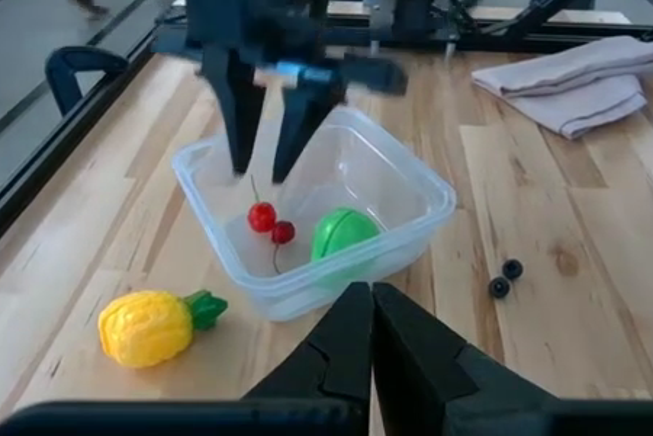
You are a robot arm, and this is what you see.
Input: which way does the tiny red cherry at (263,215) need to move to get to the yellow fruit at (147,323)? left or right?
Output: left
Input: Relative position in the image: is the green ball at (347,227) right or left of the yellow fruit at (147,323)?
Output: right
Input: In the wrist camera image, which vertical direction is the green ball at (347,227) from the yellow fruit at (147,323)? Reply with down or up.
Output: up
